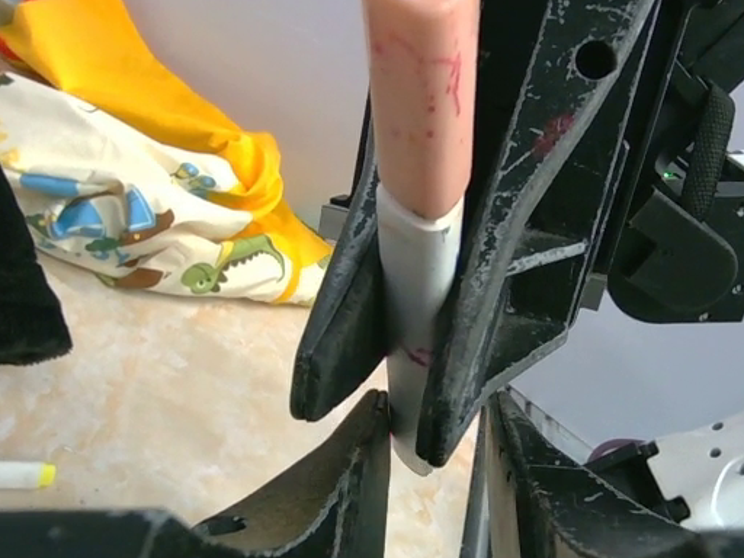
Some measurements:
Do you know how far the fingertips are from the pen at (420, 7)? Use mm.
=> 100
